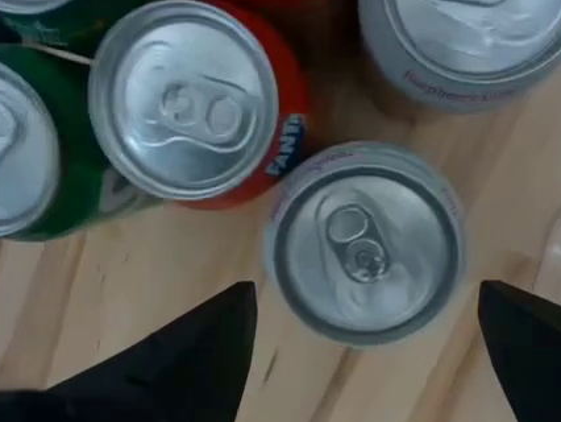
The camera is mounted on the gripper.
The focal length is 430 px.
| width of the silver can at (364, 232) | 5.7 cm |
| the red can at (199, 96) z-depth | 11.7 cm |
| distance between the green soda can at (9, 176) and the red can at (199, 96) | 6.5 cm |
